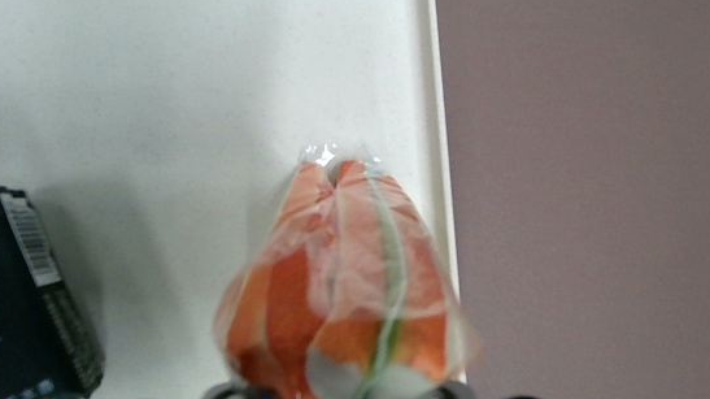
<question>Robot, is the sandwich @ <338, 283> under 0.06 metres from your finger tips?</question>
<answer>Yes.</answer>
